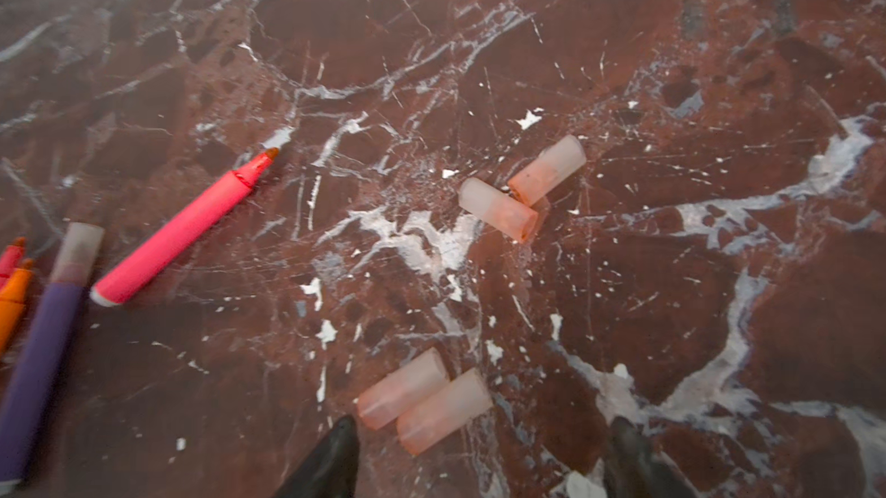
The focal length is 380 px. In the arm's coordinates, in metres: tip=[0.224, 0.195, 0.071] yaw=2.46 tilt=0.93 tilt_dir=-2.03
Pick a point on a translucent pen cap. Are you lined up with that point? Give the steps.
Translucent pen cap: pixel (75, 260)
Spot straight below the gripper: (519, 422)
Error right in the image: about -0.263 m
Error up in the image: about 0.081 m
Image right, in the arm's axes = (cos(yaw), sin(yaw)) = (cos(2.46), sin(2.46)) = (-0.777, 0.630)
Image up, in the arm's axes = (-sin(yaw), cos(yaw)) = (-0.630, -0.777)
Move = error right * image right + error up * image up = -0.263 * (-0.777, 0.630) + 0.081 * (-0.630, -0.777) = (0.153, -0.229) m
Target = tip + move = (0.224, 0.195) + (0.153, -0.229) = (0.377, -0.034) m
Distance to move = sqrt(0.153^2 + (-0.229)^2) = 0.275 m
Lined up (within 0.02 m)? 0.275 >= 0.02, so no
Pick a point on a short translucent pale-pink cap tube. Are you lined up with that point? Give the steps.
Short translucent pale-pink cap tube: pixel (459, 403)
Spot straight below the gripper: (519, 422)
Error right in the image: about -0.021 m
Error up in the image: about 0.006 m
Image right, in the arm's axes = (cos(yaw), sin(yaw)) = (cos(2.46), sin(2.46)) = (-0.777, 0.630)
Image up, in the arm's axes = (-sin(yaw), cos(yaw)) = (-0.630, -0.777)
Move = error right * image right + error up * image up = -0.021 * (-0.777, 0.630) + 0.006 * (-0.630, -0.777) = (0.013, -0.018) m
Target = tip + move = (0.224, 0.195) + (0.013, -0.018) = (0.237, 0.177) m
Distance to move = sqrt(0.013^2 + (-0.018)^2) = 0.022 m
Lined up (within 0.02 m)? 0.022 >= 0.02, so no
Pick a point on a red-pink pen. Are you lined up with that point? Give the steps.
Red-pink pen: pixel (203, 212)
Spot straight below the gripper: (519, 422)
Error right in the image: about -0.172 m
Error up in the image: about 0.100 m
Image right, in the arm's axes = (cos(yaw), sin(yaw)) = (cos(2.46), sin(2.46)) = (-0.777, 0.630)
Image up, in the arm's axes = (-sin(yaw), cos(yaw)) = (-0.630, -0.777)
Move = error right * image right + error up * image up = -0.172 * (-0.777, 0.630) + 0.100 * (-0.630, -0.777) = (0.071, -0.186) m
Target = tip + move = (0.224, 0.195) + (0.071, -0.186) = (0.295, 0.009) m
Distance to move = sqrt(0.071^2 + (-0.186)^2) = 0.199 m
Lined up (within 0.02 m)? 0.199 >= 0.02, so no
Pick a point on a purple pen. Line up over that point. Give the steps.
Purple pen: pixel (45, 344)
Spot straight below the gripper: (519, 422)
Error right in the image: about -0.257 m
Error up in the image: about 0.035 m
Image right, in the arm's axes = (cos(yaw), sin(yaw)) = (cos(2.46), sin(2.46)) = (-0.777, 0.630)
Image up, in the arm's axes = (-sin(yaw), cos(yaw)) = (-0.630, -0.777)
Move = error right * image right + error up * image up = -0.257 * (-0.777, 0.630) + 0.035 * (-0.630, -0.777) = (0.178, -0.189) m
Target = tip + move = (0.224, 0.195) + (0.178, -0.189) = (0.402, 0.006) m
Distance to move = sqrt(0.178^2 + (-0.189)^2) = 0.260 m
Lined up before moving (within 0.02 m)? 0.260 >= 0.02, so no
